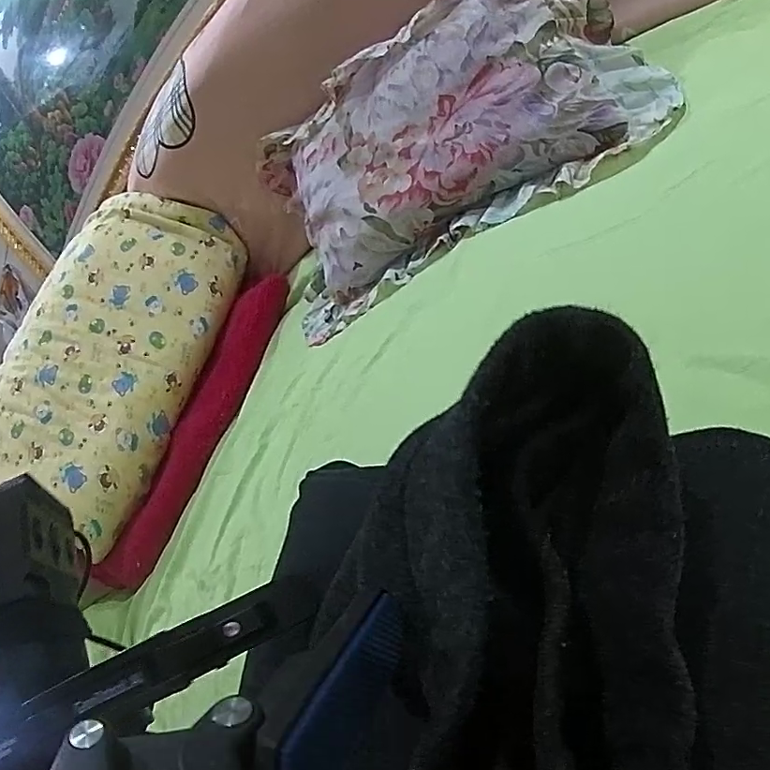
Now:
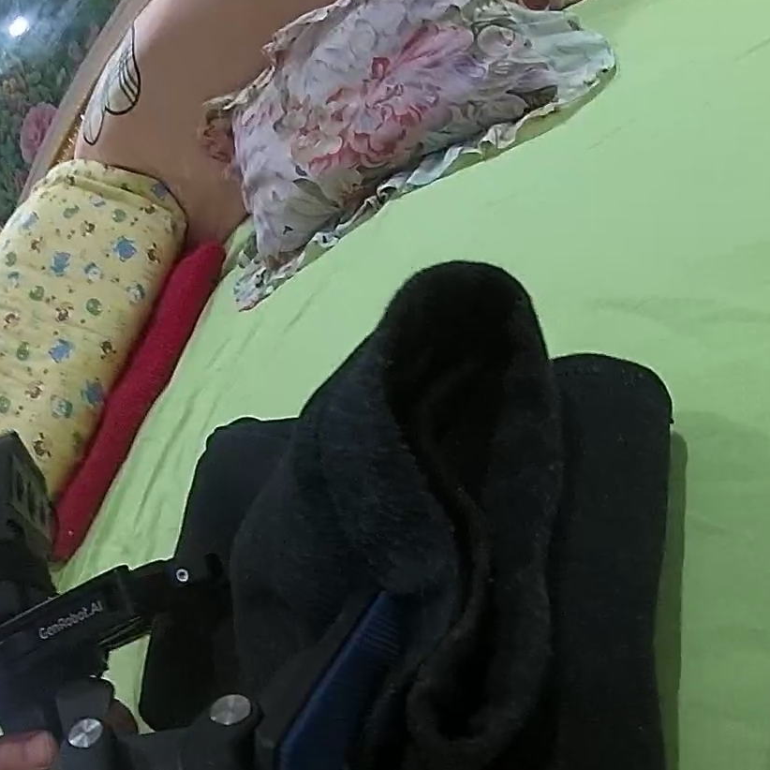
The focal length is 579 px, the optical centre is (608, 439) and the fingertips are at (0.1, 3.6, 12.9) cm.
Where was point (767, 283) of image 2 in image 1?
out of view
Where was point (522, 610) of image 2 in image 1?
[661, 678]
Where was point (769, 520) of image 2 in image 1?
out of view
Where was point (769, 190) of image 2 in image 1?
out of view
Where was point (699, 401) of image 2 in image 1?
out of view
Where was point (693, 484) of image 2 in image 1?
out of view
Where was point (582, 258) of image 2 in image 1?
[676, 309]
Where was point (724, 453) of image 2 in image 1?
out of view
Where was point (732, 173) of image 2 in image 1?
out of view
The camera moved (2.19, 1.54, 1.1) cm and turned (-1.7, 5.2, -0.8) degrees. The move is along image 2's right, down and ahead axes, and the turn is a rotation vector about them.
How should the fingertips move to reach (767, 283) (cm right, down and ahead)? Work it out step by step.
Match in image 1: out of view, so can't triangulate
Estimated depth ≈ 18.1 cm
Right of the camera ≈ 5.2 cm
Down from the camera ≈ -5.1 cm
Offset = (right, down, depth) - fingertips = (5.2, -5.1, 18.1) - (0.1, 3.6, 12.9) = (5.1, -8.7, 5.2) cm
Between the fingers? no
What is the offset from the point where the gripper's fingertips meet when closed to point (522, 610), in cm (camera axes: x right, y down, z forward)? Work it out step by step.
Match in image 1: (661, 678)
Lens distortion: too large to triangulate
Estimated depth ≈ 11.1 cm
Right of the camera = (x - centre x) × depth / focal length = (522 - 608) × 11.1 / 579 = -1.6 cm
Down from the camera = (y - centre y) × depth / focal length = (610 - 439) × 11.1 / 579 = 3.3 cm
Offset = (right, down, depth) - fingertips = (-1.6, 3.3, 11.1) - (0.1, 3.6, 12.9) = (-1.7, -0.3, -1.8) cm
Between the fingers? yes
